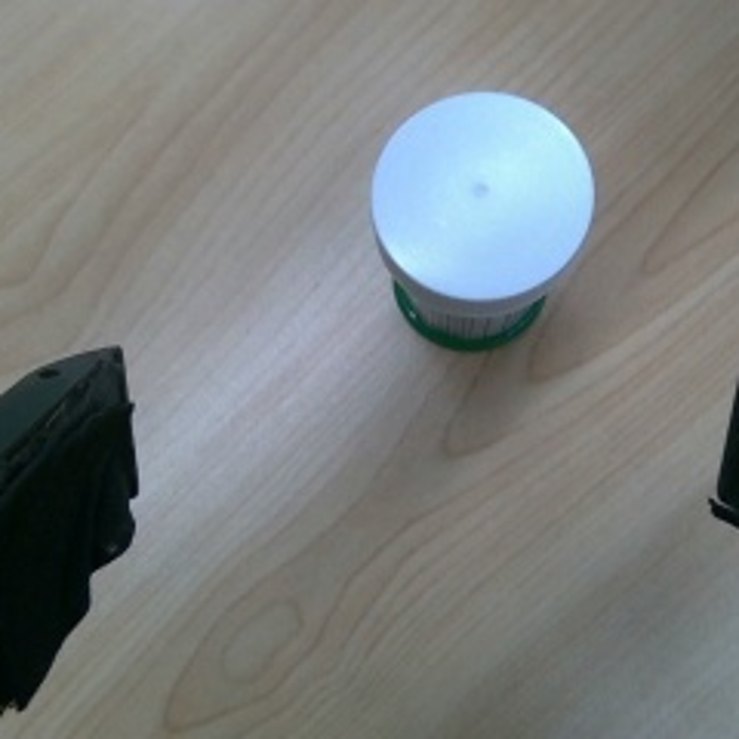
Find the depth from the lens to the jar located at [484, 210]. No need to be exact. It's roughly 12 centimetres from the lens.
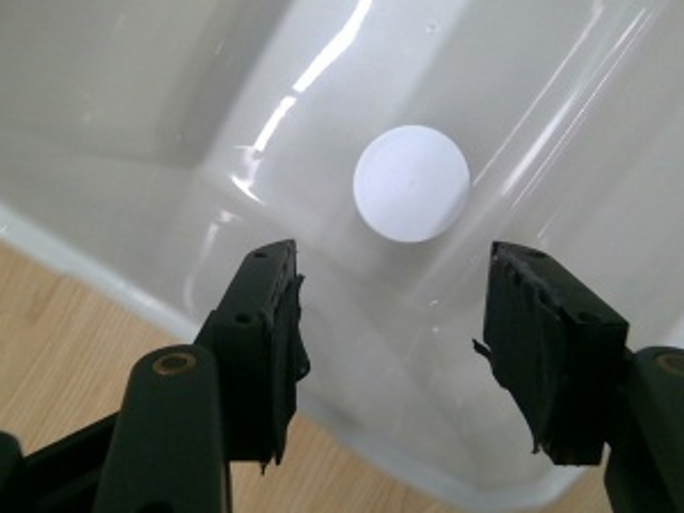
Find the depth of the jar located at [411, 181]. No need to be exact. It's roughly 18 centimetres from the lens.
